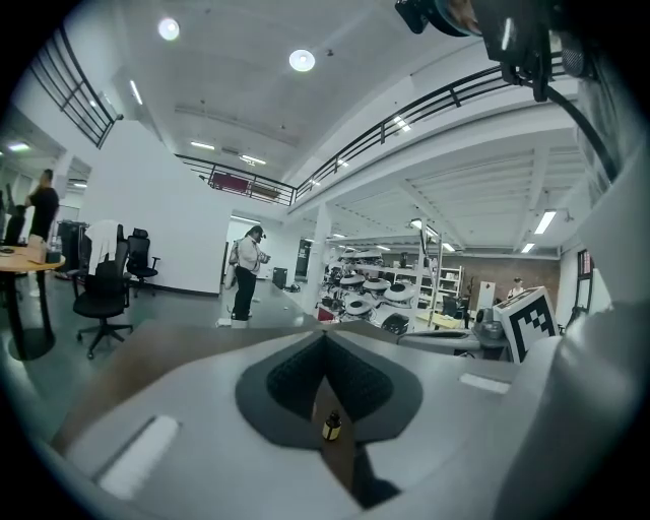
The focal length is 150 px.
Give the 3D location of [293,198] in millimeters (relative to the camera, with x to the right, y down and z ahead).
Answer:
(-1129, -2211, 5334)

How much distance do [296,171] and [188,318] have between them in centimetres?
630.5

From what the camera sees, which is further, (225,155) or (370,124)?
(225,155)

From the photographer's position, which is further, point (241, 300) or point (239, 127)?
point (239, 127)

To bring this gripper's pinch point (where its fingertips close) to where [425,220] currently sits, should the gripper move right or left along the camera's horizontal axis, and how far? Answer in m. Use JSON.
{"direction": "right", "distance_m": 1.033}

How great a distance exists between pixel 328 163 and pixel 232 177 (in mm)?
3125

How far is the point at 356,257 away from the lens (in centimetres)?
219.8

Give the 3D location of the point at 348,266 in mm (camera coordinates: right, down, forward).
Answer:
(357, 109, 2188)

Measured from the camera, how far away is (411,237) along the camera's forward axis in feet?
5.152

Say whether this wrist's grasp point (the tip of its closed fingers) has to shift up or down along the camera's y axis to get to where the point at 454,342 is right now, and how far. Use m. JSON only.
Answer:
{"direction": "down", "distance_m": 0.040}

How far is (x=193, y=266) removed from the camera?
8.480 feet

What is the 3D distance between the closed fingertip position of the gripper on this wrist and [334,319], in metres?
2.537

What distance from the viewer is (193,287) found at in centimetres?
259.0

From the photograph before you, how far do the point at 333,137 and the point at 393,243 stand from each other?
3920mm

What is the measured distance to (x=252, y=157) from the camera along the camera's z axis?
615.1 centimetres

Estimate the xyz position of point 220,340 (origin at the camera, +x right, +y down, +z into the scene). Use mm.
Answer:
(-372, 296, 456)

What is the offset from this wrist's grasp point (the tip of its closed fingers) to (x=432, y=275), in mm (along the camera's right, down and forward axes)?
(1197, 133, 1395)

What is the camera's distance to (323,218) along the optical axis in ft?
10.032

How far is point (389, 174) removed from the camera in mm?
1722

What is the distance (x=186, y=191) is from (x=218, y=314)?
2542 millimetres

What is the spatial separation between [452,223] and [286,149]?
267.55 inches

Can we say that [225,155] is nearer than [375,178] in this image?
No

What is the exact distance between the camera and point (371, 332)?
2.603 ft

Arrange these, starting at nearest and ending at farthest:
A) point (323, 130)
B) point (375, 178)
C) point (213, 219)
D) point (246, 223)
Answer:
1. point (375, 178)
2. point (213, 219)
3. point (323, 130)
4. point (246, 223)

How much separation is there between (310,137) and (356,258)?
5.134 metres

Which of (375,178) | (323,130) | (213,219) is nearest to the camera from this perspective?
(375,178)

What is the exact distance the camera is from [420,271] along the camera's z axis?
131.8 centimetres
